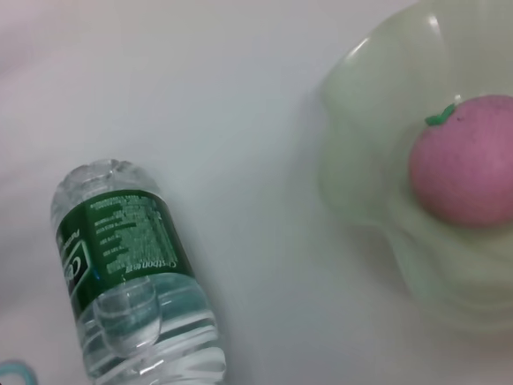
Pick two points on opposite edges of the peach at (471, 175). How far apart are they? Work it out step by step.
True size ≈ 6.2 cm
Opposite edges: (471, 99), (471, 227)
Size in the image = 227 - 99 = 128 px
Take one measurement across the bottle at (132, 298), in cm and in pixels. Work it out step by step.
True size ≈ 5.6 cm
Opposite edges: (74, 312), (197, 283)
Size in the image = √((197 - 74)² + (312 - 283)²) = 126 px
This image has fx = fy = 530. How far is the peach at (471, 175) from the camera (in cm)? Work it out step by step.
Depth = focal length × true size / size in the image = 530 × 6.2 / 128 = 25.7 cm
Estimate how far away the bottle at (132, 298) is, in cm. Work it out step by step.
Depth = focal length × true size / size in the image = 530 × 5.6 / 126 = 23.6 cm
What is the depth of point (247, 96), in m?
0.37
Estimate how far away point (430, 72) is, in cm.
31.1
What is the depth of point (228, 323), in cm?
27.6
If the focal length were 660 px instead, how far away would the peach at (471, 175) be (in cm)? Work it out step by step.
Depth = focal length × true size / size in the image = 660 × 6.2 / 128 = 32.0 cm
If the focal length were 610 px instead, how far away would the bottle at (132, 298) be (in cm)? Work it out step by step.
Depth = focal length × true size / size in the image = 610 × 5.6 / 126 = 27.1 cm
